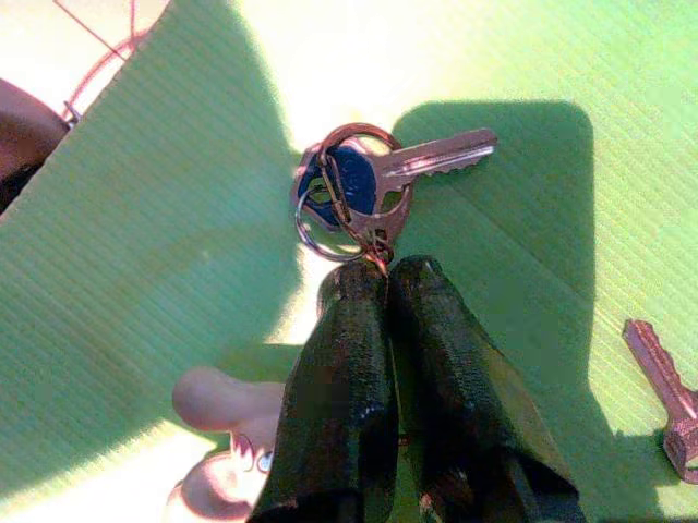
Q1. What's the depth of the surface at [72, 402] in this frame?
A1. About 10.7 centimetres.

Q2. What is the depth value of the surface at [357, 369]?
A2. About 6.3 centimetres.

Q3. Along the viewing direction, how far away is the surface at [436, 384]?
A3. About 6.3 centimetres.

